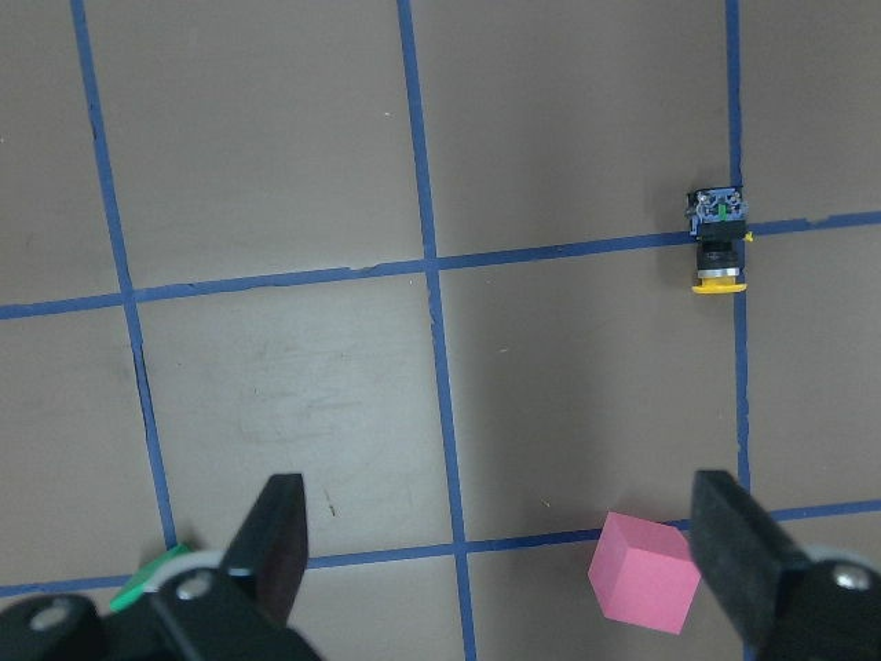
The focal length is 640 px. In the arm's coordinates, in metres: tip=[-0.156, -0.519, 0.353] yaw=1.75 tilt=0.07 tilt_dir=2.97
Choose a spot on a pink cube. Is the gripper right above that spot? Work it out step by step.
Pink cube: pixel (643, 574)
Going straight down, the gripper lands at: (465, 316)
Error right in the image ≈ 0.126 m
Error up in the image ≈ -0.187 m
Image right, in the arm's axes = (cos(yaw), sin(yaw)) = (cos(1.75), sin(1.75)) = (-0.178, 0.984)
Image up, in the arm's axes = (-sin(yaw), cos(yaw)) = (-0.984, -0.178)
Move = error right · image right + error up · image up = 0.126 · (-0.178, 0.984) + (-0.187) · (-0.984, -0.178) = (0.162, 0.157) m
Goal = tip + move = (-0.156, -0.519) + (0.162, 0.157) = (0.006, -0.362) m
Length of the move = √(0.162² + 0.157²) = 0.226 m
Lined up (within 0.02 m)? 0.226 ≥ 0.02, so no
